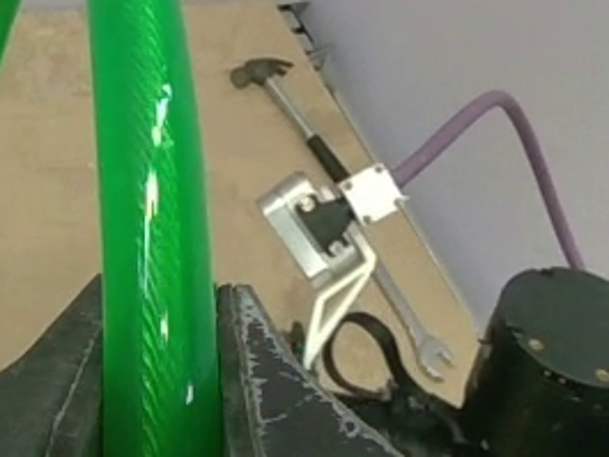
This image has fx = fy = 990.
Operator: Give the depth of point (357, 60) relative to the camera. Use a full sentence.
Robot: The z-distance from the camera to point (357, 60) is 0.979 meters.
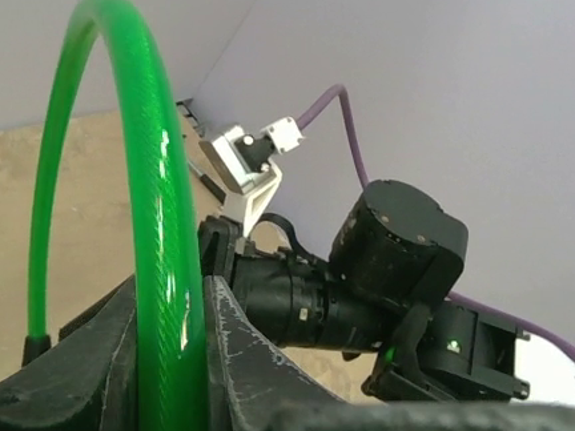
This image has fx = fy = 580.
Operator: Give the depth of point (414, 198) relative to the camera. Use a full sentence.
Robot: The z-distance from the camera to point (414, 198) is 0.352 meters.
